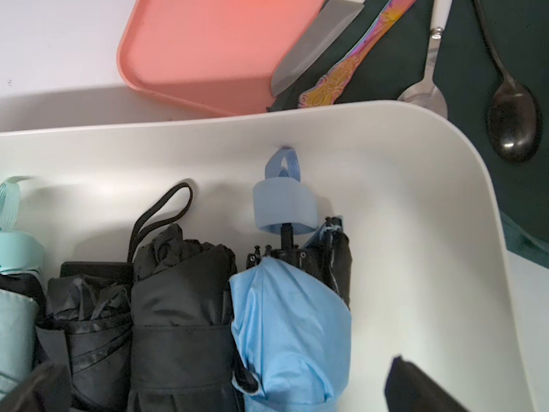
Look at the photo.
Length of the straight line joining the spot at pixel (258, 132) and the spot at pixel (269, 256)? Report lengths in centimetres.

6.8 centimetres

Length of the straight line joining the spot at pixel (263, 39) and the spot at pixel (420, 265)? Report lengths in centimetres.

20.5 centimetres

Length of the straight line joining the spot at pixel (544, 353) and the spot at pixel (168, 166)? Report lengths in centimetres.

27.7 centimetres

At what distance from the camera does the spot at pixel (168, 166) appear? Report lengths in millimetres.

234 millimetres

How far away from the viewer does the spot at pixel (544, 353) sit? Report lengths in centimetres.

25.4 centimetres

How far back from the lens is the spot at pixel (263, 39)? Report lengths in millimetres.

280 millimetres

